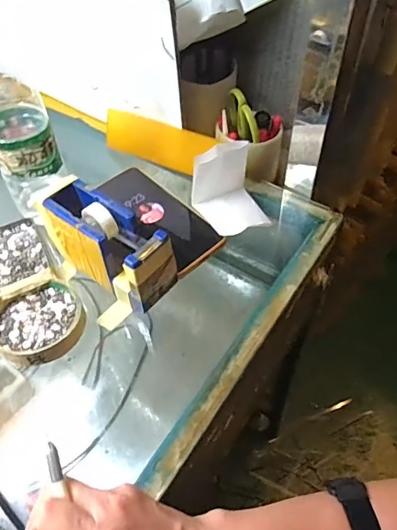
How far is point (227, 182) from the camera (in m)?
0.443
